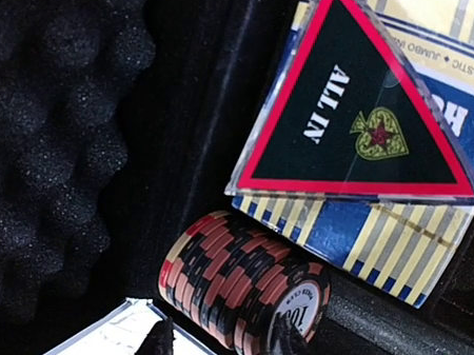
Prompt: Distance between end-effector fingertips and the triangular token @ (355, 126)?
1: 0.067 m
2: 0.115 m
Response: 1: 0.067 m

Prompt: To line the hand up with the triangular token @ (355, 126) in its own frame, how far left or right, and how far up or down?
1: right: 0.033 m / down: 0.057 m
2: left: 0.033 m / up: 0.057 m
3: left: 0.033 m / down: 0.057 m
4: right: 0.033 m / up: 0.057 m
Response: 4: right: 0.033 m / up: 0.057 m

